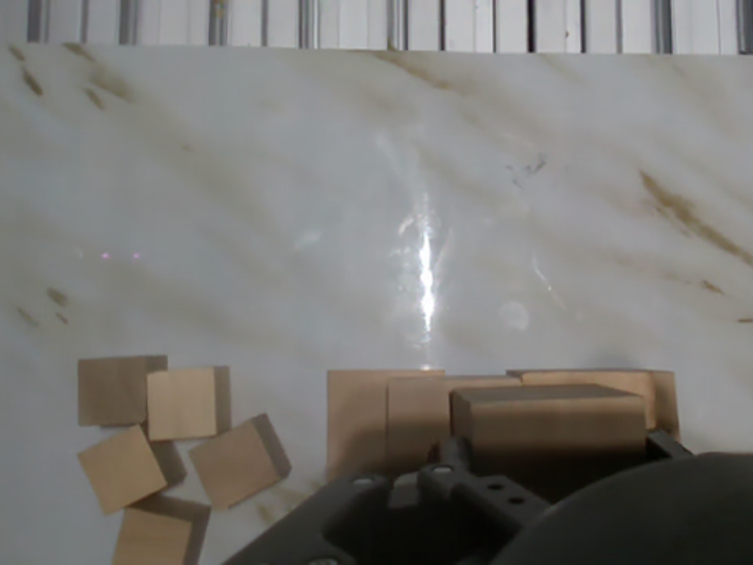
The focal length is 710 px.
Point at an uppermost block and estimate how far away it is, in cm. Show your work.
Position in the image: (110, 375)
Opposite edges: (123, 357), (123, 424)
Size in pixels = 424 − 357 = 67 px
Actual size ≈ 2.9 cm
Distance from the camera = focal length × actual size ÷ size in pixels = 710 × 2.9 ÷ 67 = 30.7 cm
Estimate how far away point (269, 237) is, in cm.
35.0
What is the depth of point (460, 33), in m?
0.367
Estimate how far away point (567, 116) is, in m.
0.363
